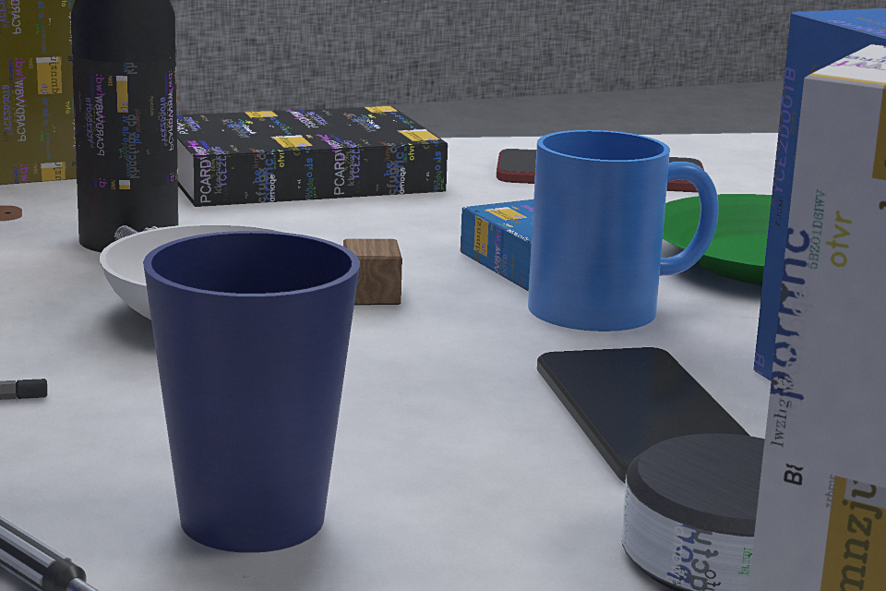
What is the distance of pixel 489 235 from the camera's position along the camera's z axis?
0.960 metres

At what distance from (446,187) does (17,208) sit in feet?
0.946

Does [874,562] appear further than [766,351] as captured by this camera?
No

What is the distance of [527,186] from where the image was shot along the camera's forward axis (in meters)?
1.149

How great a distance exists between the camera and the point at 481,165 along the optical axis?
1.202 metres

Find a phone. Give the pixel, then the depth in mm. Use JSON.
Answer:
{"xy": [632, 400], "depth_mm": 759}

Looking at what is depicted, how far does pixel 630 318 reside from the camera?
0.873 meters

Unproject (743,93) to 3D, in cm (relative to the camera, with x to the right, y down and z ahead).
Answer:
(90.1, -60.5, 488.6)

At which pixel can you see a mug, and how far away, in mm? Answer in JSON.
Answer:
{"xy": [606, 228], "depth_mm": 852}

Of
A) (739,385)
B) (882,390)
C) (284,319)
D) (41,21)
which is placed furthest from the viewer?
(41,21)

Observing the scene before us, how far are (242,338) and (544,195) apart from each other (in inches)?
12.52

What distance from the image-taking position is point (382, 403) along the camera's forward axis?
76.6cm

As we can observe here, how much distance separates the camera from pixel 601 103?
4.671 meters

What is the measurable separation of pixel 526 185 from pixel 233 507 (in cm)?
58.1

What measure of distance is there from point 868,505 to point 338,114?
77.9cm

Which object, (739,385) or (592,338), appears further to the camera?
(592,338)

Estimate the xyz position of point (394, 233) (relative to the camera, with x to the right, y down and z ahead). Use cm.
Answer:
(-3.1, -3.9, 103.0)

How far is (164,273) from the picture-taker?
0.625 meters

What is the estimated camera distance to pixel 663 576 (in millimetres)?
602
